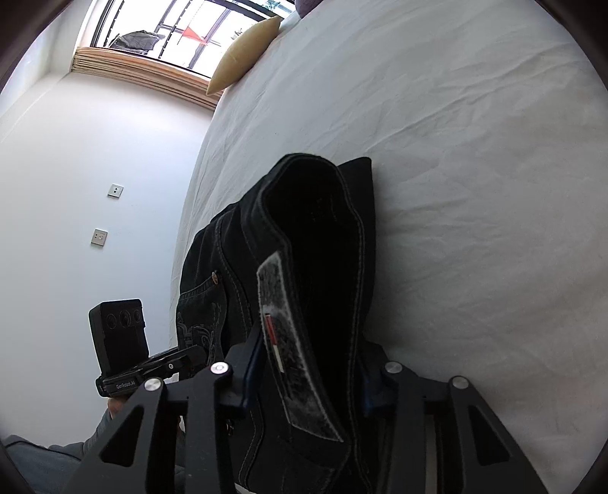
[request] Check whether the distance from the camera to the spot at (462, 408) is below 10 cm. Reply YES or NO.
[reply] YES.
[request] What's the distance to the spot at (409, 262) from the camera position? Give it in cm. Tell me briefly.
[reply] The depth at the spot at (409, 262) is 10.5 cm.
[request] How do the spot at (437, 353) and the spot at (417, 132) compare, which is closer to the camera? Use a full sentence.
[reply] Between the spot at (437, 353) and the spot at (417, 132), the one more in the foreground is the spot at (437, 353).
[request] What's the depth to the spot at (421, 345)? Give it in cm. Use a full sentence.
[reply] The spot at (421, 345) appears at a camera distance of 9.1 cm.
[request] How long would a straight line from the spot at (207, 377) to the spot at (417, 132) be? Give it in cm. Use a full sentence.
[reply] The spot at (207, 377) and the spot at (417, 132) are 16.2 cm apart.
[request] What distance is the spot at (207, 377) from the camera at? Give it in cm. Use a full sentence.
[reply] From where the picture was taken, the spot at (207, 377) is about 7.1 cm away.
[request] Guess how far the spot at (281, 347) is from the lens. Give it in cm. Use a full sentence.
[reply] In camera coordinates, the spot at (281, 347) has a depth of 8.6 cm.
